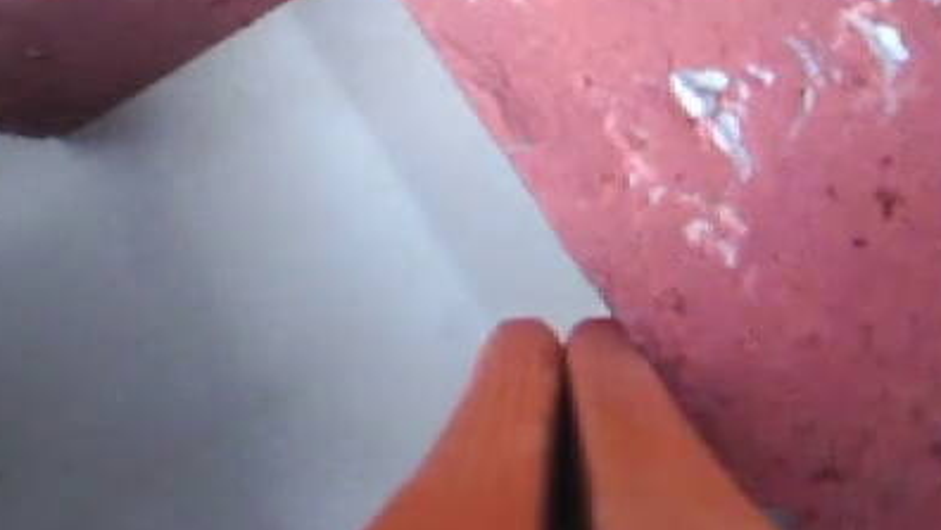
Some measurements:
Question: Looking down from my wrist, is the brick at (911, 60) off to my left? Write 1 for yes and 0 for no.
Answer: 0

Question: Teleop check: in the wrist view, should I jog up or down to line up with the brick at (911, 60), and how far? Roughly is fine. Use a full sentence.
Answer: In the end effector frame, the vertical misalignment between the approach axis and the brick at (911, 60) is 36 millimeters up.

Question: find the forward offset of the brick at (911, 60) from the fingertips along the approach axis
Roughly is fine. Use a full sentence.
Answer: Along the tool axis, the brick at (911, 60) sits beyond the tool tip by 5 millimeters.

